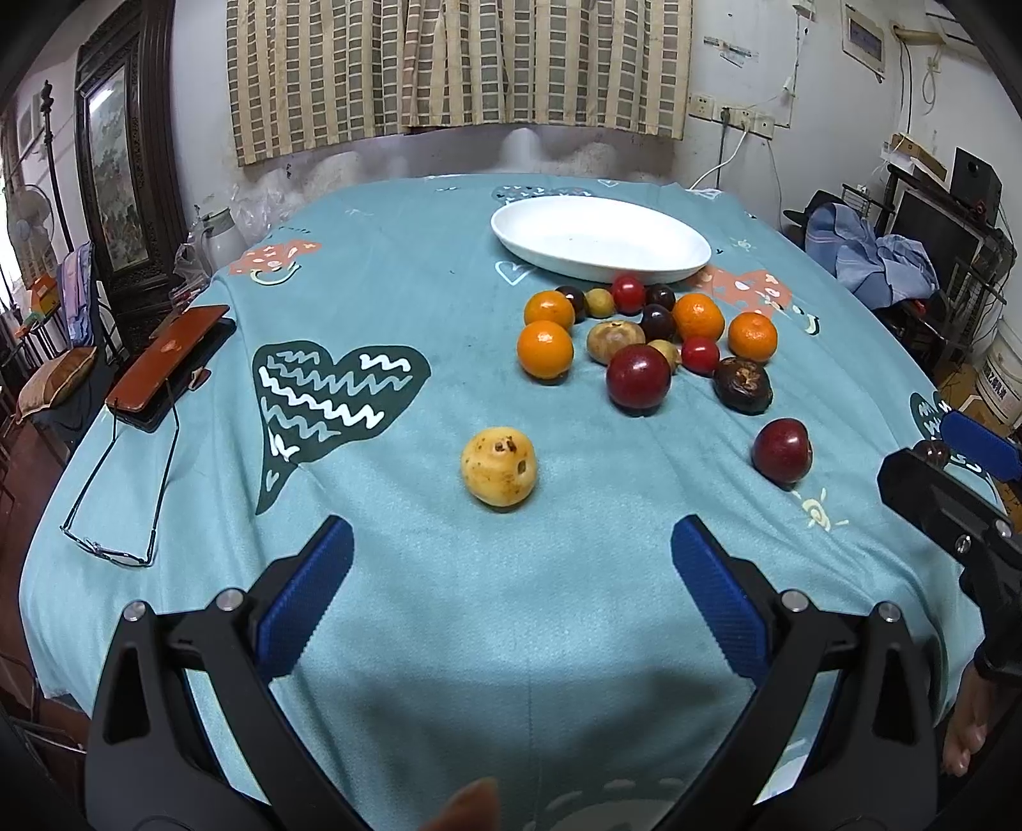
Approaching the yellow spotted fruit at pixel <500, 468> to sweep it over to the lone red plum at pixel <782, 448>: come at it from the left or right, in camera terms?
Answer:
left
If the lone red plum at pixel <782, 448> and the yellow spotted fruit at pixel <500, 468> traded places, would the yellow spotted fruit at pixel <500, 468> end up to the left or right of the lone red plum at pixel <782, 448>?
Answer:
right
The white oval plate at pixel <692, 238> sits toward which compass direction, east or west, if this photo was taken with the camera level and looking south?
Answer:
west
